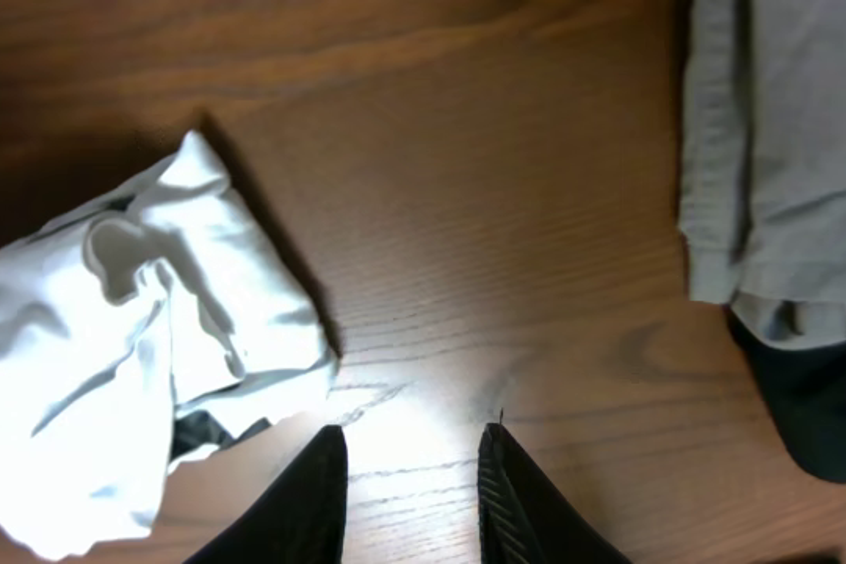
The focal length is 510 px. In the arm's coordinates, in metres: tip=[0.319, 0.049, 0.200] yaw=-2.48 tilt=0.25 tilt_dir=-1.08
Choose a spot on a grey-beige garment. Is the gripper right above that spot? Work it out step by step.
Grey-beige garment: at (799, 210)
Going straight down, the gripper lands at: (400, 272)
Gap right in the image ≈ 0.199 m
Gap up in the image ≈ 0.040 m
Image right, in the arm's axes = (cos(yaw), sin(yaw)) = (cos(-2.48), sin(-2.48)) = (-0.789, -0.614)
Image up, in the arm's axes = (-sin(yaw), cos(yaw)) = (0.614, -0.789)
Move = gap right · image right + gap up · image up = 0.199 · (-0.789, -0.614) + 0.040 · (0.614, -0.789) = (-0.132, -0.154) m
Goal = tip + move = (0.319, 0.049) + (-0.132, -0.154) = (0.187, -0.105) m
Distance to move = √((-0.132)² + (-0.154)²) = 0.203 m
Lined up (within 0.02 m)? 0.203 ≥ 0.02, so no
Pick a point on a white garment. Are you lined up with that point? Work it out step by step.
White garment: at (130, 321)
Going straight down, the gripper lands at: (400, 272)
Gap right in the image ≈ -0.133 m
Gap up in the image ≈ -0.015 m
Image right, in the arm's axes = (cos(yaw), sin(yaw)) = (cos(-2.48), sin(-2.48)) = (-0.789, -0.614)
Image up, in the arm's axes = (-sin(yaw), cos(yaw)) = (0.614, -0.789)
Move = gap right · image right + gap up · image up = -0.133 · (-0.789, -0.614) + (-0.015) · (0.614, -0.789) = (0.096, 0.093) m
Goal = tip + move = (0.319, 0.049) + (0.096, 0.093) = (0.415, 0.142) m
Distance to move = √(0.096² + 0.093²) = 0.134 m
Lined up (within 0.02 m)? 0.134 ≥ 0.02, so no
